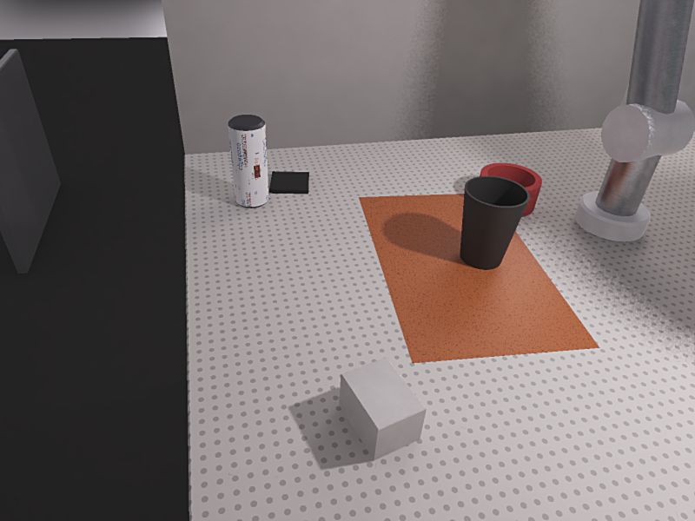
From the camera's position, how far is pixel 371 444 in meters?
0.469

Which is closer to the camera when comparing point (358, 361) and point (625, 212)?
point (358, 361)

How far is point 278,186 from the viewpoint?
85.8 centimetres

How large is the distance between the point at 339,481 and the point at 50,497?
114.6 cm

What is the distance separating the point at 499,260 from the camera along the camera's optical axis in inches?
27.90

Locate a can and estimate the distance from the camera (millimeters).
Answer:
[248,160], 760 millimeters

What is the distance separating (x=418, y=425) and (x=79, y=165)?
265.3 cm

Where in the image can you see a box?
(381, 407)

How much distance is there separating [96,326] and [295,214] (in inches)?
48.52

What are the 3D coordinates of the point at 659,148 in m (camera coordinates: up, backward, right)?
(0.152, -0.701, 0.421)

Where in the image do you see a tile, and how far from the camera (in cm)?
(289, 182), 86.9 cm

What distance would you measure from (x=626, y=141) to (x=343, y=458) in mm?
569

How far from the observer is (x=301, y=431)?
0.496m

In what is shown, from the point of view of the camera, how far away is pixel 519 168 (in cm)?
86.2

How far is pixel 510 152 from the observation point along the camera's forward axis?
1.025 metres

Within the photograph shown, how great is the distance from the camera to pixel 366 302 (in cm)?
64.8

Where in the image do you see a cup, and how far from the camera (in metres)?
(489, 220), 0.656 metres

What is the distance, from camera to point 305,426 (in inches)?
19.67

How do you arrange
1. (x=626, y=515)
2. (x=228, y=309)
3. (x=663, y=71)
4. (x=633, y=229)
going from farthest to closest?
(x=633, y=229), (x=663, y=71), (x=228, y=309), (x=626, y=515)

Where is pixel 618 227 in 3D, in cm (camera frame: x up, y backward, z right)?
(4.8, -76.6, 40.0)

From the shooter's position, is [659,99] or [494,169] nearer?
[659,99]
